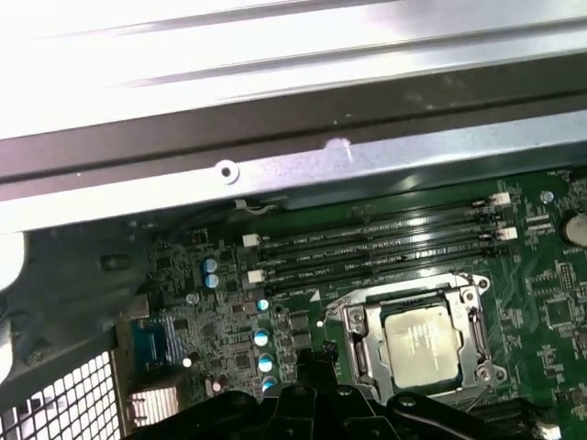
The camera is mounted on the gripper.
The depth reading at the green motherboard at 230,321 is 21.9 centimeters.
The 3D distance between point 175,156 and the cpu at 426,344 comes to 19.4 centimeters.
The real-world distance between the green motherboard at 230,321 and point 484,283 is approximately 15.9 centimeters.
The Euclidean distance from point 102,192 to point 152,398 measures 15.2 centimeters.
